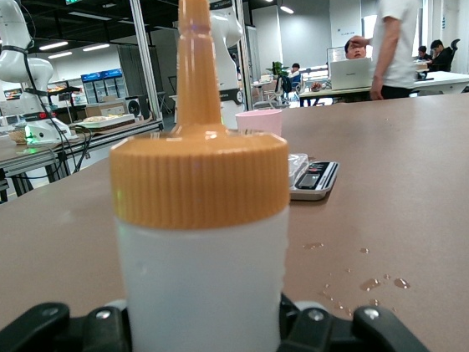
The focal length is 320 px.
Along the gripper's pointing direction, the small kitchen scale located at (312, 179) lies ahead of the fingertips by 324 millimeters.
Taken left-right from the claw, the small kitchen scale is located 116 millimeters right.
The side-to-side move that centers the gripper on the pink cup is 38 millimeters right.
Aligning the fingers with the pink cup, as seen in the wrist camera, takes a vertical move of 90 millimeters up.
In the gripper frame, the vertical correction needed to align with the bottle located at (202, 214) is 58 millimeters up.
